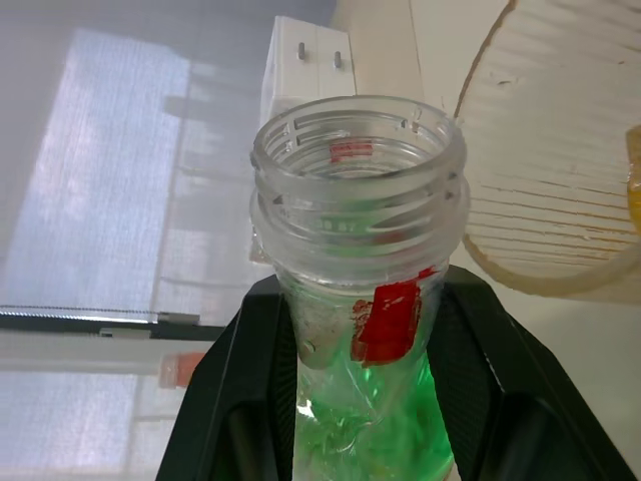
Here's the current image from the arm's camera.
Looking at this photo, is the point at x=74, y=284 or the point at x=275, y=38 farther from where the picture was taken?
The point at x=74, y=284
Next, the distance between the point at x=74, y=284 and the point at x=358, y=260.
Approx. 75.8 centimetres
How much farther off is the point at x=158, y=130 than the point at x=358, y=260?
Approx. 77.4 centimetres
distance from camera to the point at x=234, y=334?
Approx. 6.7 centimetres
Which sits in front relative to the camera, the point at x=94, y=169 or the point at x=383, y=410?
The point at x=383, y=410
